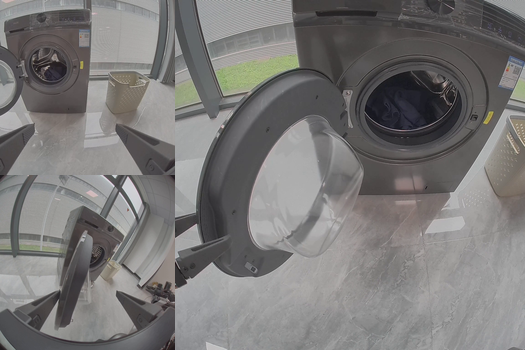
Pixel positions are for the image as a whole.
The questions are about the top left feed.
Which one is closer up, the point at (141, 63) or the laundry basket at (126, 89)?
The laundry basket at (126, 89).
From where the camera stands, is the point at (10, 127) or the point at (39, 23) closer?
The point at (39, 23).
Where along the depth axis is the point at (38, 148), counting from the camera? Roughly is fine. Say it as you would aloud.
Forty-eight centimetres.
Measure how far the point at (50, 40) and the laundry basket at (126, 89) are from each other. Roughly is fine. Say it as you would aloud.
Sixty-seven centimetres.
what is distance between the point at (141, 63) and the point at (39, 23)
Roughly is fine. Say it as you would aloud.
One hundred seventy-six centimetres.
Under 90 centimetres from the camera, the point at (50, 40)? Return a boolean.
True
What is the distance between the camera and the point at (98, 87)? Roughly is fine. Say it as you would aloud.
One hundred twenty-nine centimetres.
